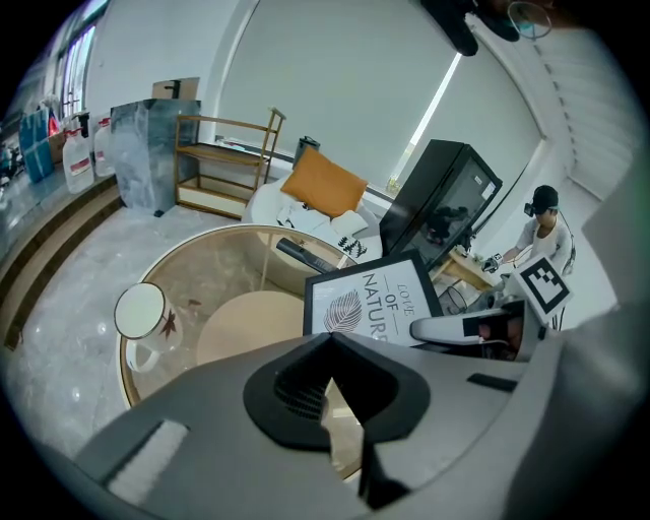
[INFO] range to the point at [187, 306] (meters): 0.321
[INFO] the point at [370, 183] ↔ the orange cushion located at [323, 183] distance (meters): 0.639
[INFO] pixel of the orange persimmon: not in the image
